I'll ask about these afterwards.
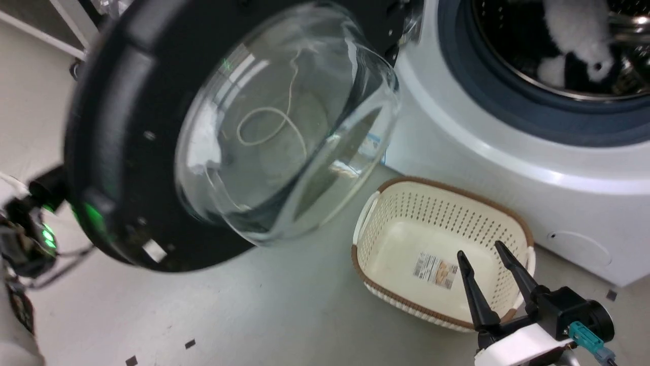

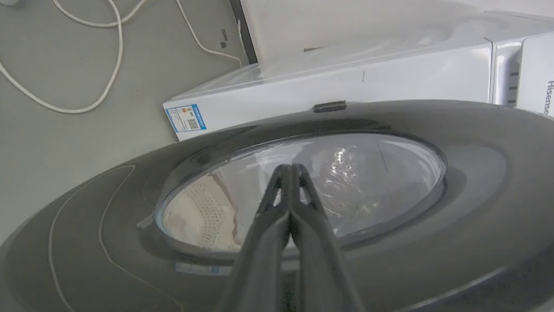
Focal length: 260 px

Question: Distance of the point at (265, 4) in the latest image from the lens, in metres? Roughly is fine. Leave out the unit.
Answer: 1.01

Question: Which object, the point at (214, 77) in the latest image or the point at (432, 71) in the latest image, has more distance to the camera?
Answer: point at (214, 77) in the latest image

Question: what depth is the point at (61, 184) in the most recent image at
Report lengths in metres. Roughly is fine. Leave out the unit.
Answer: 0.51

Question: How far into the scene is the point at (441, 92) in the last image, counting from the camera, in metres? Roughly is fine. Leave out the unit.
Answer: 0.51

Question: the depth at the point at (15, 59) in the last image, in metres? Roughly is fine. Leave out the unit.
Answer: 0.45

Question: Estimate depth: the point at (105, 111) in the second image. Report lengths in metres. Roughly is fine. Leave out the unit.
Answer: 0.58

